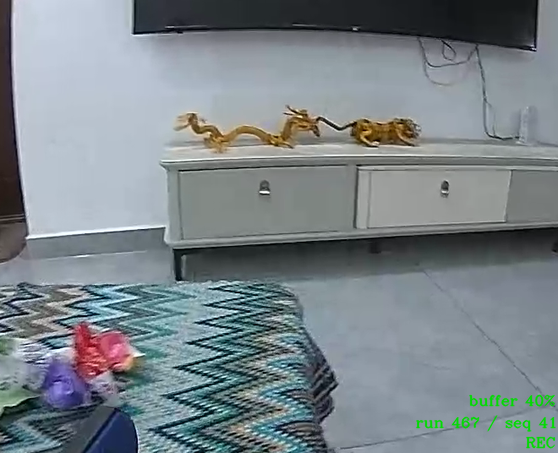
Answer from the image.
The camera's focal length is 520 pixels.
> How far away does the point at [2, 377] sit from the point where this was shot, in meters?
That's 0.36 metres.
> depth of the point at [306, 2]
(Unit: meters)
Roughly 1.72 metres from the viewpoint.
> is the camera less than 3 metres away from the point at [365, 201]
yes
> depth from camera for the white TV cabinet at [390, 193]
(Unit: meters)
It's about 1.76 metres away.
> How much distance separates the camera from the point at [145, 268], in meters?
It's 1.85 metres away.
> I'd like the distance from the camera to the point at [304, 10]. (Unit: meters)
I'd estimate 1.73 metres.
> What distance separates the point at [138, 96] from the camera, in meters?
Its depth is about 1.80 metres.
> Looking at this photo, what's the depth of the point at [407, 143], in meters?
It's about 1.86 metres away.
